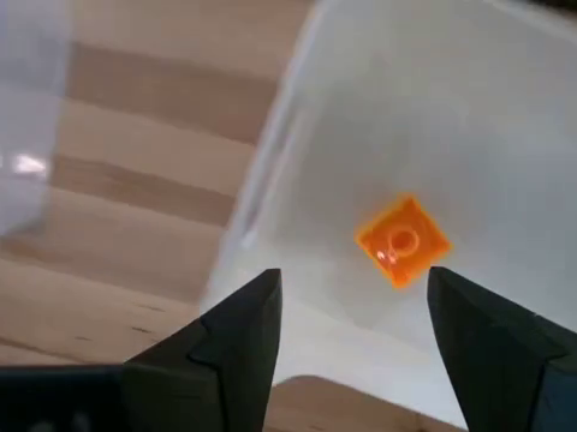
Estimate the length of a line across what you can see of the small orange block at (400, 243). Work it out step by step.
True size ≈ 3.2 cm
Edges: (375, 264), (430, 219)
Size in pixels = √((430 − 375)² + (264 − 219)²) = 71 px
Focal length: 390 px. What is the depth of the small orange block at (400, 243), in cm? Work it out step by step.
Depth = focal length × true size ÷ size in pixels = 390 × 3.2 ÷ 71 = 17.6 cm
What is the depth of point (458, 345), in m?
0.086
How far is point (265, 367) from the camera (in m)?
0.086
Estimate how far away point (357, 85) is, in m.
0.191
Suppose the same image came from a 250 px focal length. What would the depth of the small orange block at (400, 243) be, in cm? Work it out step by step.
Depth = focal length × true size ÷ size in pixels = 250 × 3.2 ÷ 71 = 11.3 cm
